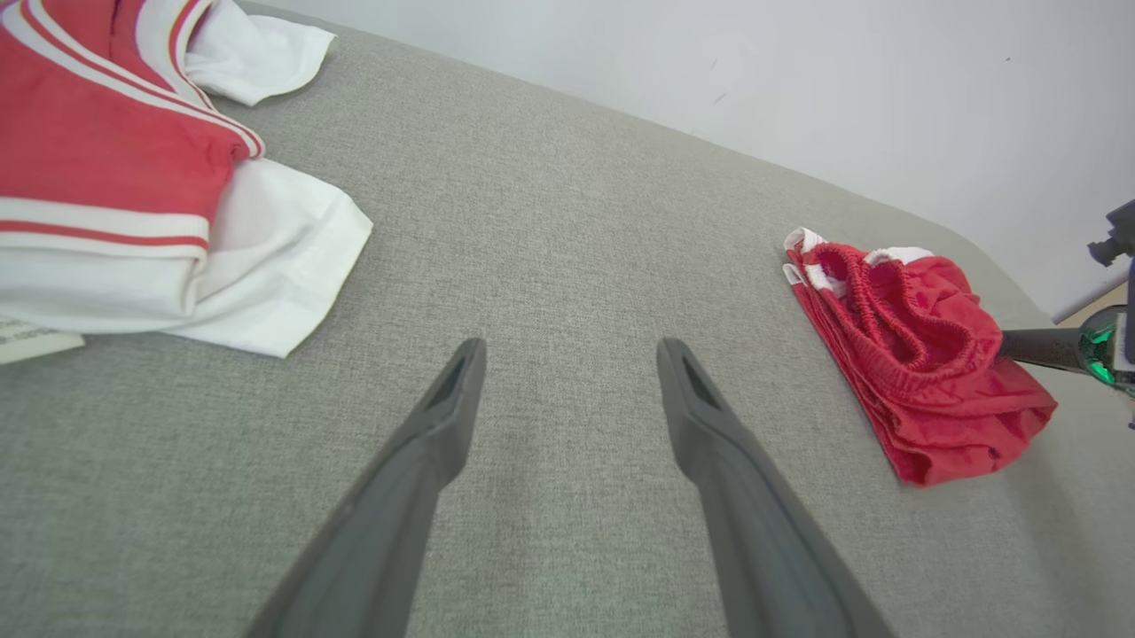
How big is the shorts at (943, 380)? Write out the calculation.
Real size ≈ 13.1 cm
Opposite edges: (871, 253), (995, 472)
Apparent size = √((995 − 871)² + (472 − 253)²) = 252 px
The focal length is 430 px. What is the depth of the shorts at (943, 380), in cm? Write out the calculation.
Depth = focal length × real size ÷ apparent size = 430 × 13.1 ÷ 252 = 22.4 cm
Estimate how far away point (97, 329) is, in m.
0.121
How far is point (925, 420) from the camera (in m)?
0.213
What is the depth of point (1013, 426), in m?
0.225
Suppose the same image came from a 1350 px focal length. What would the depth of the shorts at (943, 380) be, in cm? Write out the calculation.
Depth = focal length × real size ÷ apparent size = 1350 × 13.1 ÷ 252 = 70.2 cm
